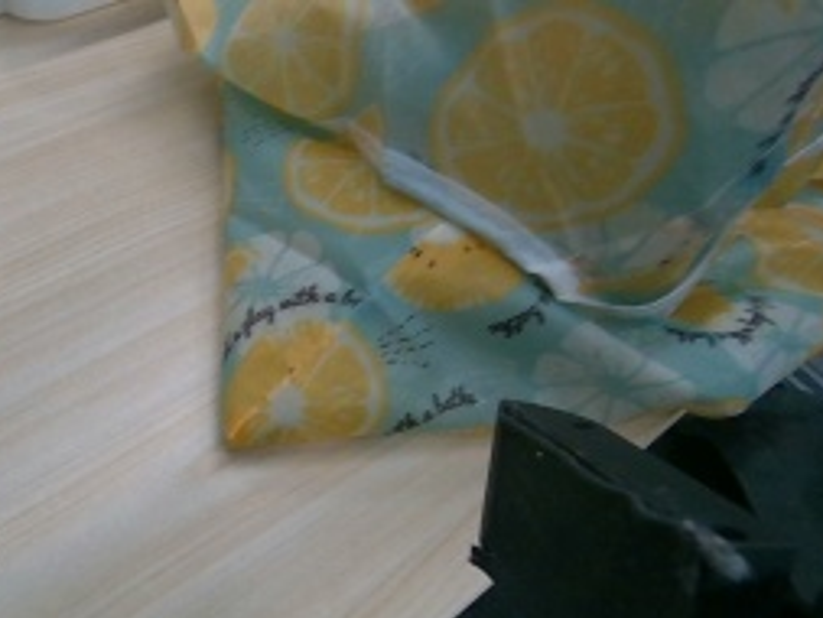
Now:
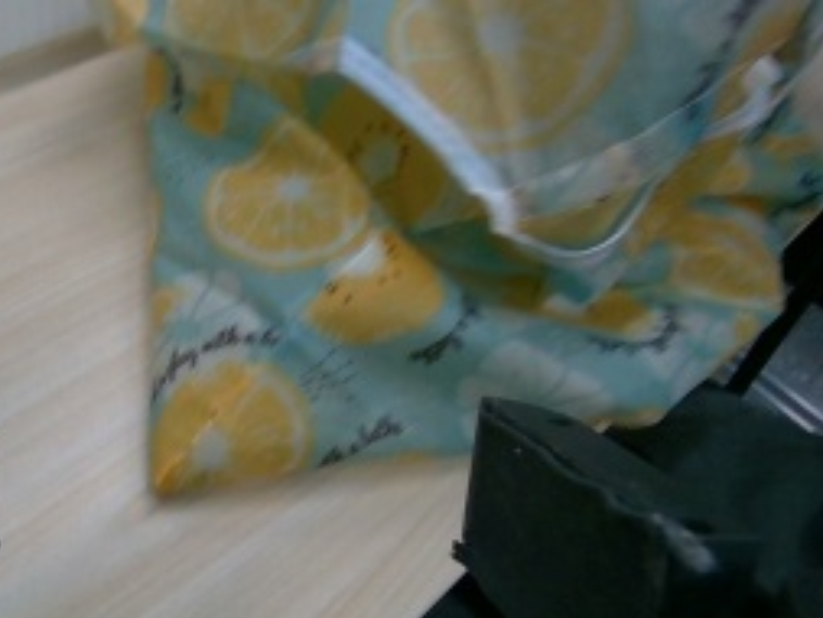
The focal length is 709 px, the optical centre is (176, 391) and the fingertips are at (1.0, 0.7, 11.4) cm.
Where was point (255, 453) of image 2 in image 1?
[330, 413]
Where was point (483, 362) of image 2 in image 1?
[563, 340]
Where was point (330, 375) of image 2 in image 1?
[407, 340]
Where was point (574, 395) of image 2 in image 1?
[653, 380]
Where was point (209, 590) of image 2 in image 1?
[279, 544]
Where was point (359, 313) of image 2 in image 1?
[441, 280]
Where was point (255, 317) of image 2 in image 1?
[336, 277]
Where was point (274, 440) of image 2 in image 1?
[350, 401]
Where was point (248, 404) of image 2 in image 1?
[326, 363]
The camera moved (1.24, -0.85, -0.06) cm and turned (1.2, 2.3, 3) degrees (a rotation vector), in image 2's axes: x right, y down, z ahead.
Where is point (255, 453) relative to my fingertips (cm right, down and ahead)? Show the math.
Same point in image 1: (330, 413)
Lens distortion: small
Corrected for the turn = (330, 413) rotated by (-1.2, -2.3, -3) degrees = (302, 420)
Shift in x = 302 - 255 = 47 px
Pixels from centre = 302 - 176 = 126 px
Depth = (focal length × move right - pixels from centre × move ahead) / shift = (709 × 1.24 - 126 × (-0.06)) / 47 = (879.16 - (-7.56)) / 47 = 886.72 / 47 = 18.9 cm
Right of the camera = (x - centre x) × depth / focal length = (255 - 176) × 18.9 / 709 = 2.1 cm
Down from the camera = (y - centre y) × depth / focal length = (453 - 391) × 18.9 / 709 = 1.7 cm
From the fingertips = (right, down, depth) - fingertips = (2.1, 1.7, 18.9) - (1.0, 0.7, 11.4) = (1.1, 1.0, 7.5) cm
Would the fingertips close on that exact spot? no
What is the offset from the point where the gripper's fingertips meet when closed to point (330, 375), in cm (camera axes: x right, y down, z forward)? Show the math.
Same point in image 1: (407, 340)
Lens distortion: small
Corrected for the turn = (407, 340) rotated by (-1.2, -2.3, -3) degrees = (373, 344)
Shift in x = 373 - 330 = 43 px
Pixels from centre = 373 - 176 = 197 px
Depth = (focal length × move right - pixels from centre × move ahead) / shift = (709 × 1.24 - 197 × (-0.06)) / 43 = (879.16 - (-11.82)) / 43 = 890.98 / 43 = 20.7 cm
Right of the camera = (x - centre x) × depth / focal length = (330 - 176) × 20.7 / 709 = 4.5 cm
Down from the camera = (y - centre y) × depth / focal length = (375 - 391) × 20.7 / 709 = -0.5 cm
From the fingertips = (right, down, depth) - fingertips = (4.5, -0.5, 20.7) - (1.0, 0.7, 11.4) = (3.5, -1.2, 9.3) cm
Would the fingertips close on that exact spot? no
